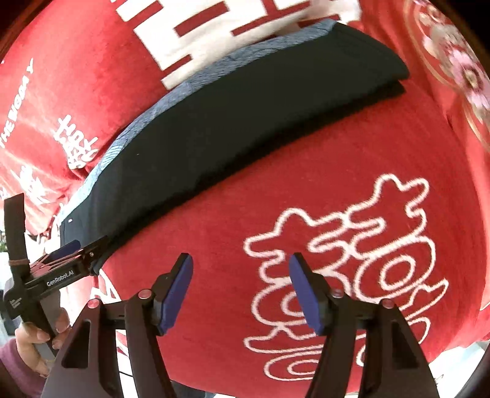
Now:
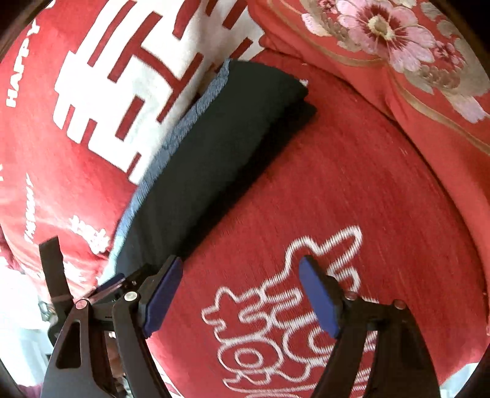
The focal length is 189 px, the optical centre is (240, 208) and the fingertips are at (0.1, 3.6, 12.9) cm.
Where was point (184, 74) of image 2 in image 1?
[286, 7]
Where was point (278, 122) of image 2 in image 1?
[383, 86]
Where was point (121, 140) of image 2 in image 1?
[177, 36]
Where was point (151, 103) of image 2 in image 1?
[235, 15]
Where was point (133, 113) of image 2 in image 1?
[209, 16]
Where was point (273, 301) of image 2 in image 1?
[355, 228]
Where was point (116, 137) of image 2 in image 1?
[174, 31]
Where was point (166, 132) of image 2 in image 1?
[236, 46]
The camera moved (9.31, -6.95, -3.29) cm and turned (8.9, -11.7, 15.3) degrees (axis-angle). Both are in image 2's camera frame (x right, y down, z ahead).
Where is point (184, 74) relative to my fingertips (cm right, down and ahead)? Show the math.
Match in image 1: (286, 7)
Lens distortion: too large to triangulate
Depth by eye: about 19.2 cm
Right of the camera: about -7.4 cm
Down from the camera: about -17.5 cm
From the fingertips = (right, down, depth) - fingertips = (-7.4, -17.5, 19.2) - (0.1, 3.6, 12.9) = (-7.5, -21.1, 6.3) cm
If I closed now, would that point be between the fingertips? no
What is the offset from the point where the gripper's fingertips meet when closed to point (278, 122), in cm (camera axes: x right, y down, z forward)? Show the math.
Match in image 1: (383, 86)
Lens distortion: too large to triangulate
Depth by eye: about 14.2 cm
Right of the camera: about 3.1 cm
Down from the camera: about -7.2 cm
From the fingertips = (right, down, depth) - fingertips = (3.1, -7.2, 14.2) - (0.1, 3.6, 12.9) = (3.0, -10.8, 1.3) cm
If I closed now, would that point be between the fingertips? no
